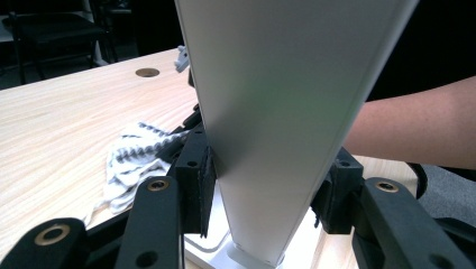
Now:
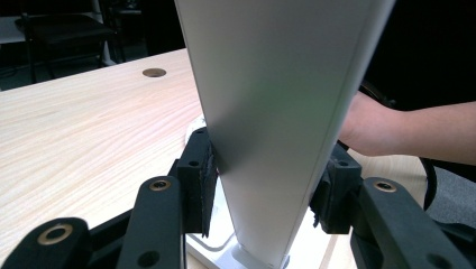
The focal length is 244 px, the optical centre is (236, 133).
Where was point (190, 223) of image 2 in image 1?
[188, 223]
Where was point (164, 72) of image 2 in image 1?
[157, 72]
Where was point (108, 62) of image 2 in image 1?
[99, 62]
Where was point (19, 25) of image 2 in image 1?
[7, 24]
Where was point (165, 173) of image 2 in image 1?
[163, 173]
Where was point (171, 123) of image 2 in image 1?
[165, 123]
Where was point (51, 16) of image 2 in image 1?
[39, 15]
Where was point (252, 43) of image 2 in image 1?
[248, 44]
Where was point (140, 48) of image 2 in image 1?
[131, 48]
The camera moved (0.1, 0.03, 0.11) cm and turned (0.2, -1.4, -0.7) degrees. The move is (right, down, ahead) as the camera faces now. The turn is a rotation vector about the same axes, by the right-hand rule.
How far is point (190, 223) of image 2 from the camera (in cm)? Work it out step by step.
Match in image 1: (188, 223)
Lens distortion: small
Without the rotation = (188, 223) rotated by (-0.2, 1.4, 0.7) degrees = (193, 223)
Shift in x = 193 - 190 = 3 px, too small to triangulate
Depth by eye ≈ 8.4 cm
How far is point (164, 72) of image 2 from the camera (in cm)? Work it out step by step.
Match in image 1: (157, 72)
Lens distortion: small
Without the rotation = (157, 72) rotated by (-0.2, 1.4, 0.7) degrees = (164, 72)
Shift in x = 164 - 164 = 0 px, too small to triangulate
Depth by eye ≈ 53.2 cm
